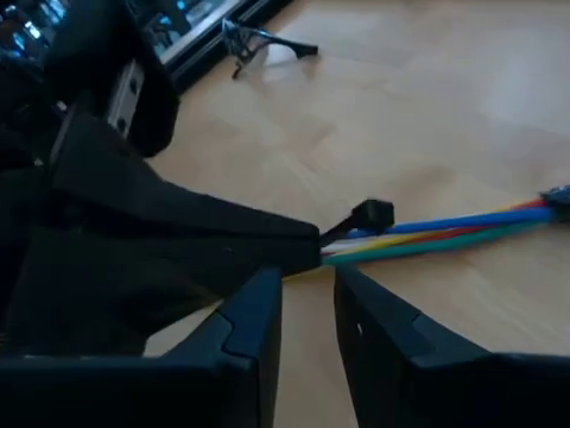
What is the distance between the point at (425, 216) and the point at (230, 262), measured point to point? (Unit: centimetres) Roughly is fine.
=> about 13 cm
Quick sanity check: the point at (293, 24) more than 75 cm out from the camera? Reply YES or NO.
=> NO
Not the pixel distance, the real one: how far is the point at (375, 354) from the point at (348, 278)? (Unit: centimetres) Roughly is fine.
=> about 2 cm
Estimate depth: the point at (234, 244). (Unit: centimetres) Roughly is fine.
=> about 12 cm
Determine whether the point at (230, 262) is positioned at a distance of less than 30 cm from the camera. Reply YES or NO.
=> YES
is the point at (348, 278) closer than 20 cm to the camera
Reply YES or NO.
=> YES
